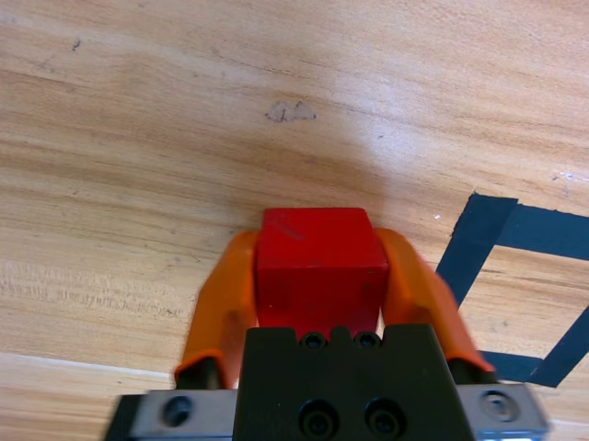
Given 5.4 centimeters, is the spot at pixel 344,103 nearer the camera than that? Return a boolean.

False

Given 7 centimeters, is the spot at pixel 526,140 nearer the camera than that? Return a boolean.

False

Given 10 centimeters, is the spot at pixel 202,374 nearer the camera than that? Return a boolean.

True

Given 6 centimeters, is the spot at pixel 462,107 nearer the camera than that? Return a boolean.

False

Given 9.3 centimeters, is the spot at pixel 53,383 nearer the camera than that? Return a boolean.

False

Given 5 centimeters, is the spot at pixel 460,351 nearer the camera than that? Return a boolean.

False

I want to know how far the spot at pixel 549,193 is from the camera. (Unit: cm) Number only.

14.3

